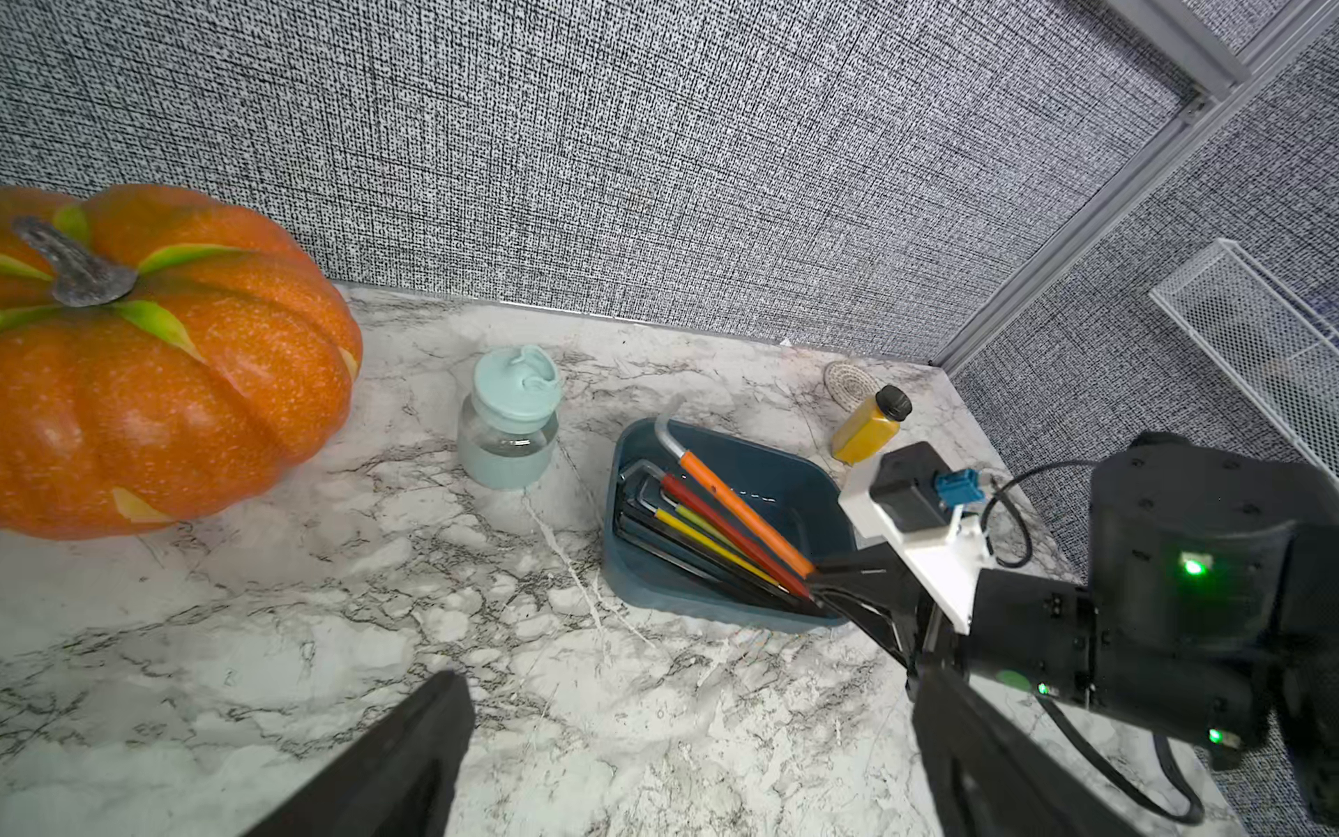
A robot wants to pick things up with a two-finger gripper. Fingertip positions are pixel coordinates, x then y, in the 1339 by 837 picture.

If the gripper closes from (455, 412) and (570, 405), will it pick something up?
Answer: Yes

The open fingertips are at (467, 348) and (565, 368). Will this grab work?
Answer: No

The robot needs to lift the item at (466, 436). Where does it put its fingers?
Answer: [[455, 396], [569, 418]]

